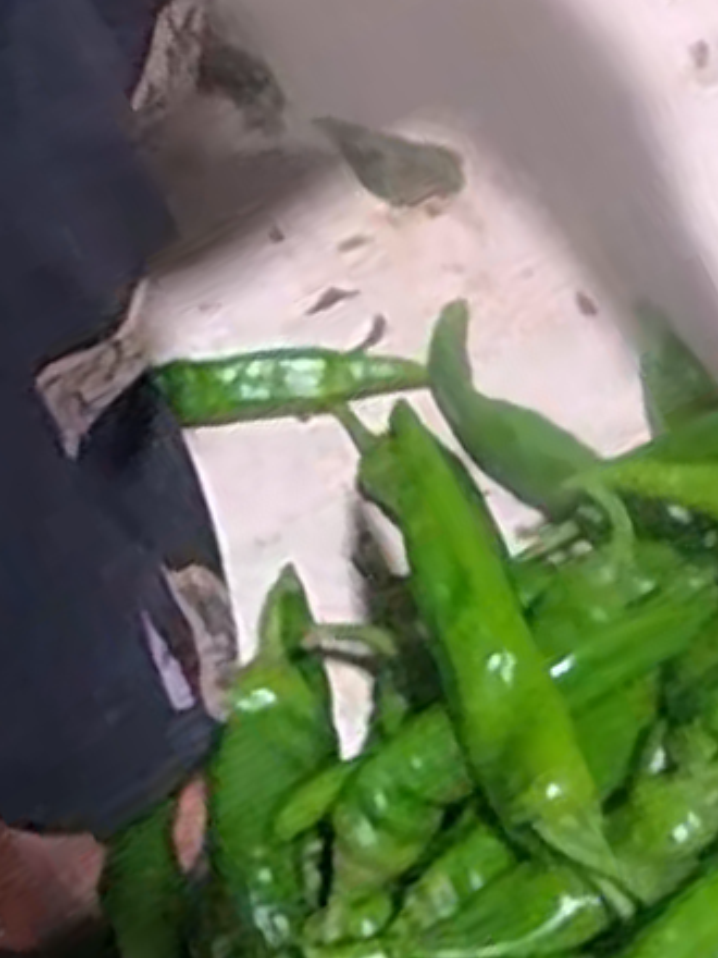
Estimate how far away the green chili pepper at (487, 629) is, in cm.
40.6
